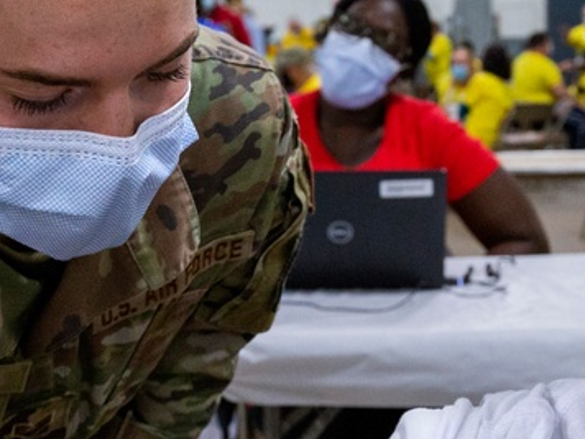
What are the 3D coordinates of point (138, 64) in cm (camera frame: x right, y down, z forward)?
(-11, -11, 93)

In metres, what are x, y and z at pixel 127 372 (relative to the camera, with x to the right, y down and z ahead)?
(-0.16, 0.15, 1.25)

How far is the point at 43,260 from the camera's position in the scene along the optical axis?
1136mm

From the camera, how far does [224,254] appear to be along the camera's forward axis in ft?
4.13

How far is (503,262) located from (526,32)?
12050 mm

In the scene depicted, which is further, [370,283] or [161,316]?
[370,283]

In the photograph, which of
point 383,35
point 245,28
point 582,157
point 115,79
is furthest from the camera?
point 245,28

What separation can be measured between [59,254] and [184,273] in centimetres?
17

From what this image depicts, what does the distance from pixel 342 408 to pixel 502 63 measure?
18.9 feet

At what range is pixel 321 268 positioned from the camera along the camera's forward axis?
2.26m

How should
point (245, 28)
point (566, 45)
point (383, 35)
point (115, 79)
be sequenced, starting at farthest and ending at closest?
point (566, 45) > point (245, 28) > point (383, 35) > point (115, 79)

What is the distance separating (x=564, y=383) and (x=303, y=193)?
625mm

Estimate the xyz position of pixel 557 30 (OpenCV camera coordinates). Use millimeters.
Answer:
(3047, -2165, 14170)

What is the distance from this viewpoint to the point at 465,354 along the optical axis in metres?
1.99

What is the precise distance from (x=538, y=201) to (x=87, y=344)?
7.88 m

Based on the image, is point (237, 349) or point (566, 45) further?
point (566, 45)

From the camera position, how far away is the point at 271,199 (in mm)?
1271

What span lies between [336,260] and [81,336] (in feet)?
3.68

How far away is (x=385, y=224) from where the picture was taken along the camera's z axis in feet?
7.31

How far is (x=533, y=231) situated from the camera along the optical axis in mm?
2895

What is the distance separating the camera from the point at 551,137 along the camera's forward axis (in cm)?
767

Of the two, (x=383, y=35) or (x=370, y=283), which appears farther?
(x=383, y=35)

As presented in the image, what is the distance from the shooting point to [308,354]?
2.02 metres
